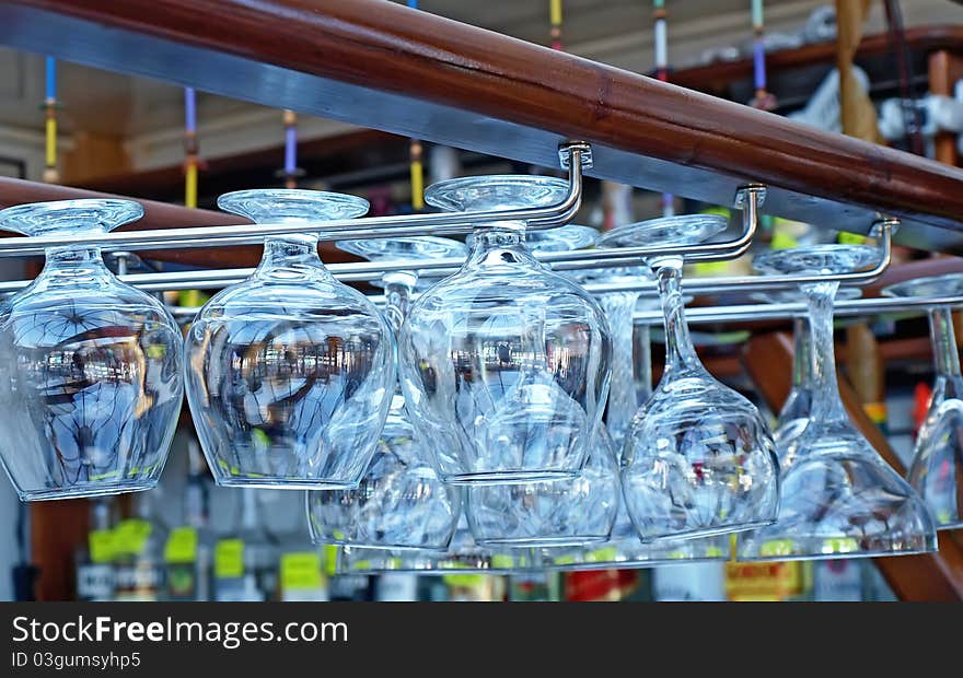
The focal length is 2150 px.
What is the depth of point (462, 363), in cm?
100.1
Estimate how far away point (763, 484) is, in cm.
109.2
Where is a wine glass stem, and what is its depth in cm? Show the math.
Position in the image: (823, 352)
Endpoints: (819, 282), (827, 422)
Span in the image = √((827 - 819)² + (422 - 282)²) = 140 px
Real span ≈ 7.9 cm
Depth = focal length × real span / span in the image = 2150 × 7.9 / 140 = 121.3 cm
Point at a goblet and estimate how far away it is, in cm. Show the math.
Position in the image: (692, 420)
Endpoints: (663, 219), (709, 534)
Span in the image = √((709 - 663)² + (534 - 219)²) = 318 px
Real span ≈ 16.2 cm
Depth = focal length × real span / span in the image = 2150 × 16.2 / 318 = 109.5 cm
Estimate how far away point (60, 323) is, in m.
0.993
